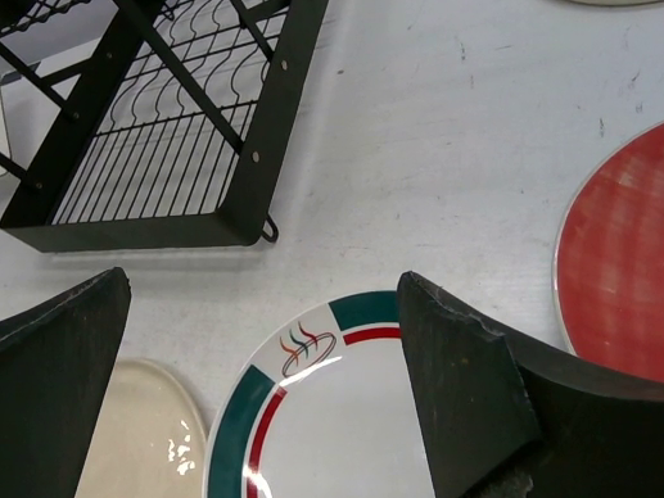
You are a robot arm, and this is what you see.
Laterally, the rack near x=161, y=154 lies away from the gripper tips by 125 millimeters left.
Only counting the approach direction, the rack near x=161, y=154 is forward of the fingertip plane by 311 millimeters.
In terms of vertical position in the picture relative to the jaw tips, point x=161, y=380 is further down.
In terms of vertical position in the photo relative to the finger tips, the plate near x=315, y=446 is further down.
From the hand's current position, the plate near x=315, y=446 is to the right.
